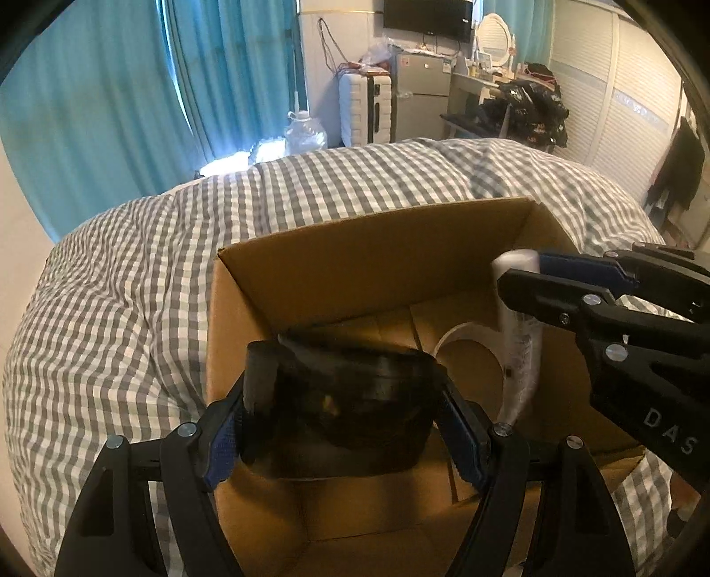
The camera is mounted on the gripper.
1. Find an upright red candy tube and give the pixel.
The camera can't see the upright red candy tube from here.
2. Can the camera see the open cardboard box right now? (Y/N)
Y
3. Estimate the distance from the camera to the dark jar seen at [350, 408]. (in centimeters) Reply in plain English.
Seen from the camera, the dark jar seen at [350, 408] lies at a depth of 7.5 cm.
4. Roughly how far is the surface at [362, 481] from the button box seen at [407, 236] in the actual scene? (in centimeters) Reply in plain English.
I can't answer that: there isn't a button box in the photo.
